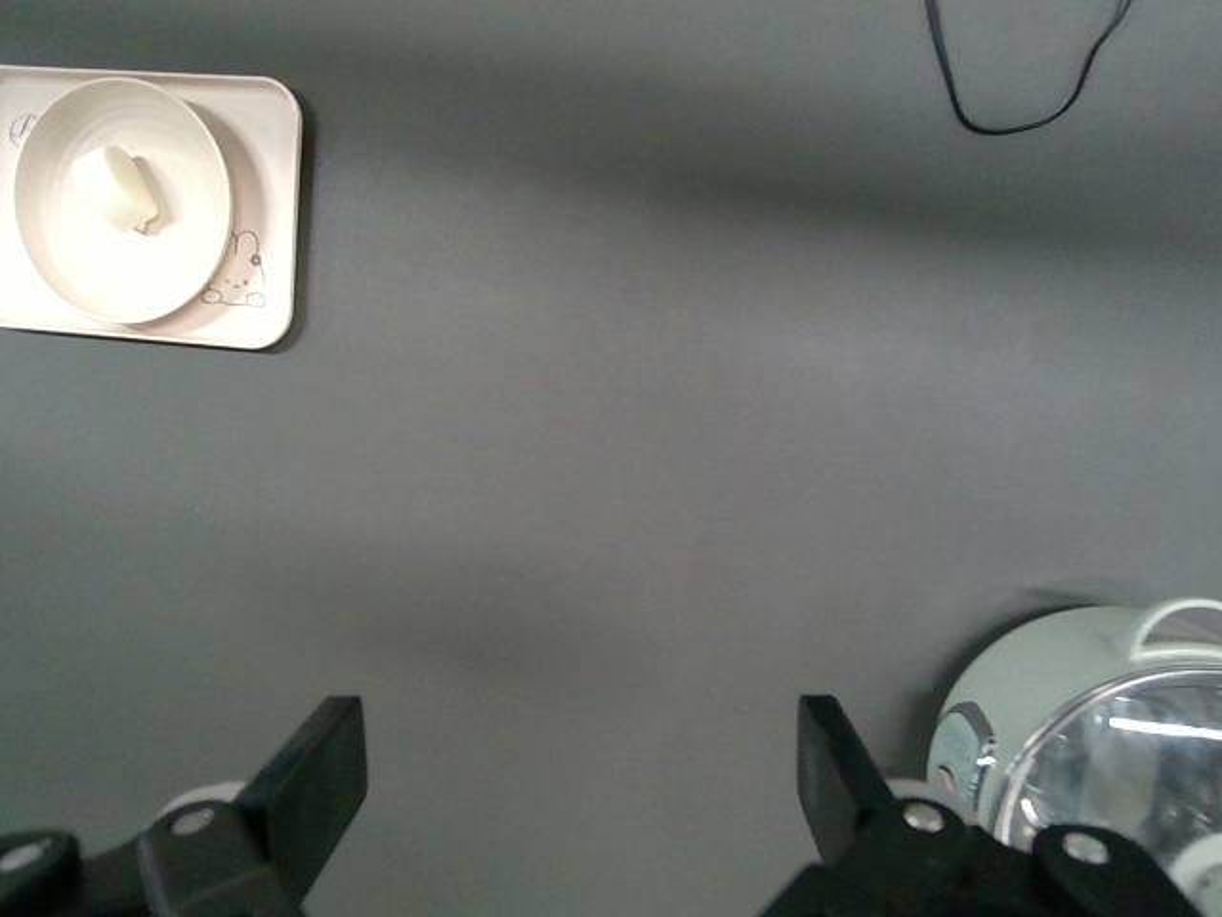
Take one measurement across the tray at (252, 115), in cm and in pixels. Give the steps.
Physical span ≈ 22.4 cm
Opposite edges: (140, 338), (152, 73)
Span in the image = √((152 − 140)² + (338 − 73)²) = 265 px
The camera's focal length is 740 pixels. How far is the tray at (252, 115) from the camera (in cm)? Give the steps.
Depth = focal length × physical span ÷ span in the image = 740 × 22.4 ÷ 265 = 62.6 cm
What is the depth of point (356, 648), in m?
0.64
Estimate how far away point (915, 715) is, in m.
0.58
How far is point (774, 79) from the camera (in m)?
0.56
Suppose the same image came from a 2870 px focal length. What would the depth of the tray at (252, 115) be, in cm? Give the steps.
Depth = focal length × physical span ÷ span in the image = 2870 × 22.4 ÷ 265 = 242.6 cm
